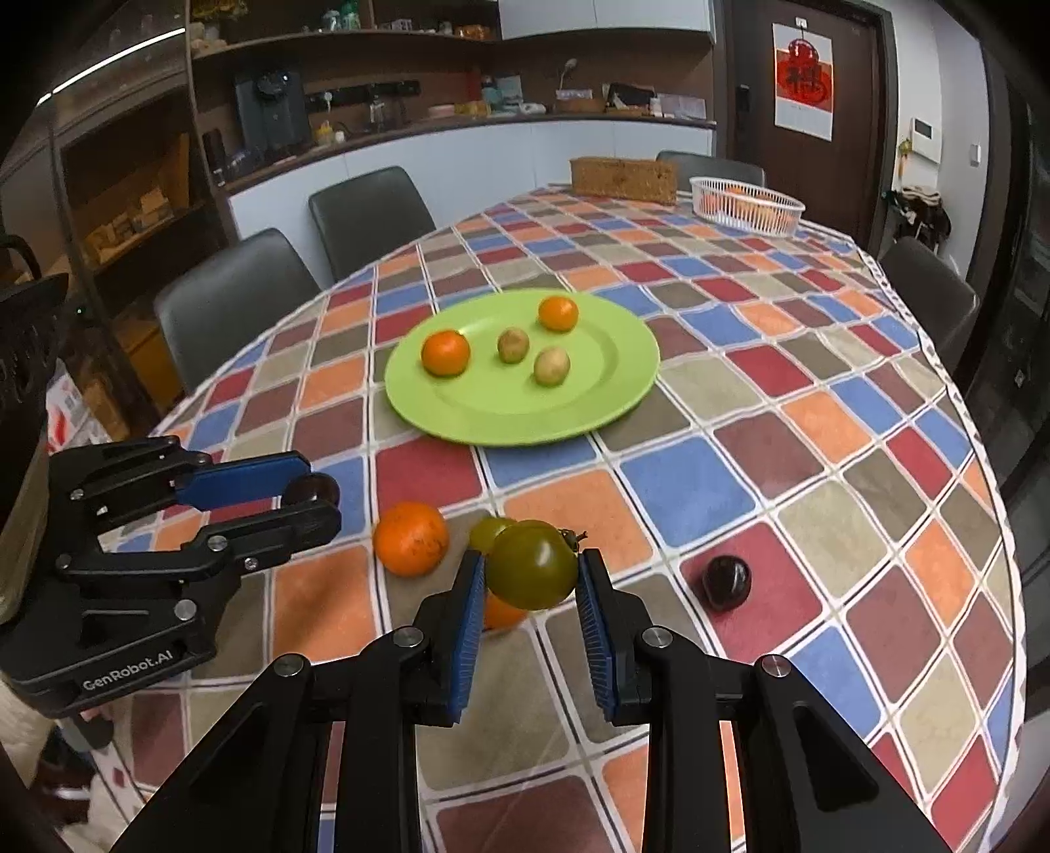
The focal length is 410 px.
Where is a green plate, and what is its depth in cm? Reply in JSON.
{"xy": [458, 408], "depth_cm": 28.2}
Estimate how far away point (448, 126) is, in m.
1.125
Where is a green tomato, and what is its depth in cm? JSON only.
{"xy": [533, 563], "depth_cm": 11.0}
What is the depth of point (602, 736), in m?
0.142
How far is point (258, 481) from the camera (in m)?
0.138
